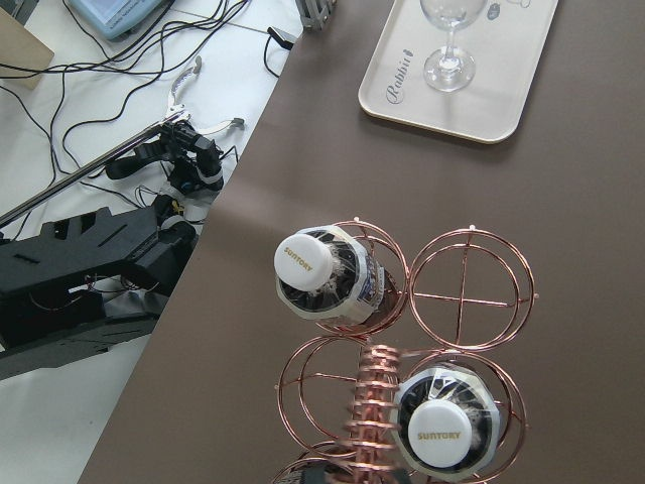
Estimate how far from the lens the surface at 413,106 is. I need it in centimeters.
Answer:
65.5
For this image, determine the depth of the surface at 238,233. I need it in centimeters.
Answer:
66.1
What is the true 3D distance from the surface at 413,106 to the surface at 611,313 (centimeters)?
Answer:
36.0
